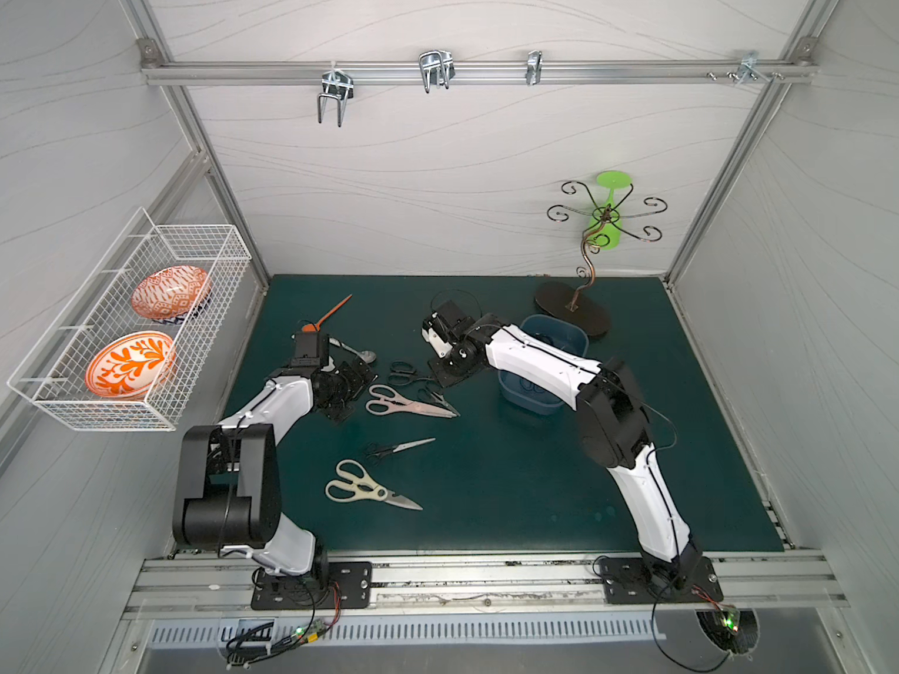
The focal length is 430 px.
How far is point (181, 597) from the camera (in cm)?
73.9
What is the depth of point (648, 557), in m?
0.675
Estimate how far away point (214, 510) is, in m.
0.451
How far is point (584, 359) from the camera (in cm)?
61.6
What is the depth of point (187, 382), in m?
0.625
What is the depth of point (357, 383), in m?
0.836
